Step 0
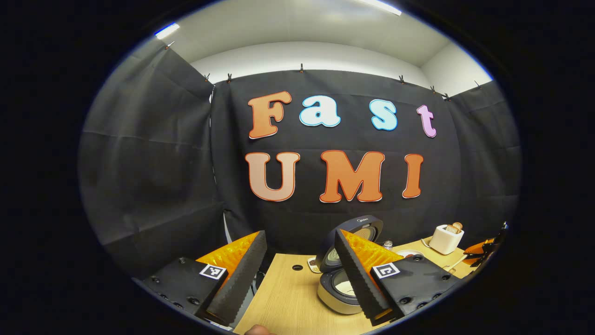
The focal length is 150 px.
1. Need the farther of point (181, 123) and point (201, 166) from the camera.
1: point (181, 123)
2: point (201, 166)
2
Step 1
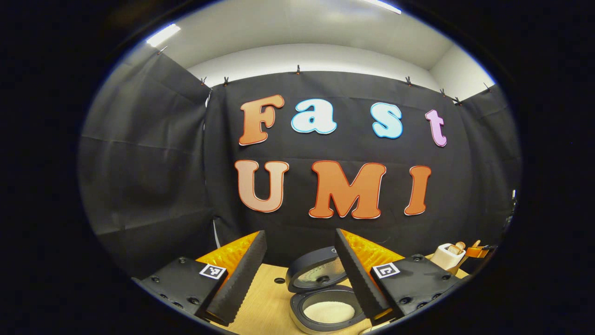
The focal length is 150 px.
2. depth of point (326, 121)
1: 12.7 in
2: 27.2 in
2
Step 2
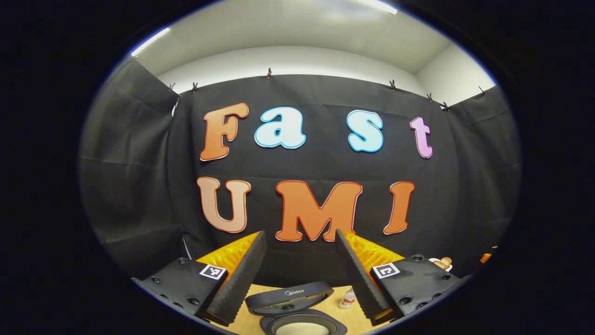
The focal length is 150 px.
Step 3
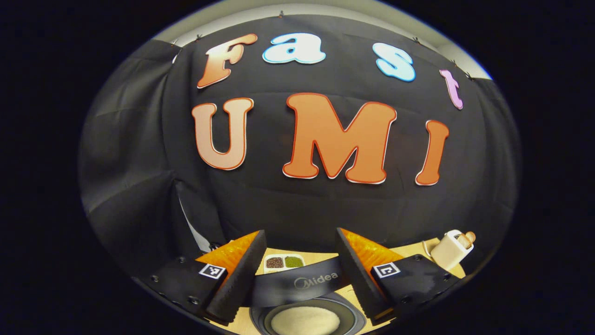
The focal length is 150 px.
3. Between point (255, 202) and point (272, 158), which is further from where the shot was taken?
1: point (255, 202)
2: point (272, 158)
1
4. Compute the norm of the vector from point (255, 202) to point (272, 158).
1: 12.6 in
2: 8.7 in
2
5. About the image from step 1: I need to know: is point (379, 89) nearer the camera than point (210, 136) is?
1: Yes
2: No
1
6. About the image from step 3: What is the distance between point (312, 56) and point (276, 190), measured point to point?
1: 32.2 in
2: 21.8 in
2
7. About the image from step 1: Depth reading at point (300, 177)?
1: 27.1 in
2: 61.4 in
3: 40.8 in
1
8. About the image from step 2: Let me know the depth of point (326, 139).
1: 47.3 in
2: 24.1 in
2
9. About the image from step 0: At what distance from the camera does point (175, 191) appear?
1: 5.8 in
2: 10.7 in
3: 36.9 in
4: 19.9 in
4
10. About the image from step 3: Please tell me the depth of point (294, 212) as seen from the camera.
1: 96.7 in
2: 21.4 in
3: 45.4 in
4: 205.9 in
2
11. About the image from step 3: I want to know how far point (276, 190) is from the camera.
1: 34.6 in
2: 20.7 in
2
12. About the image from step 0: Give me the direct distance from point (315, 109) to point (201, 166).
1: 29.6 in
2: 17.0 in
1
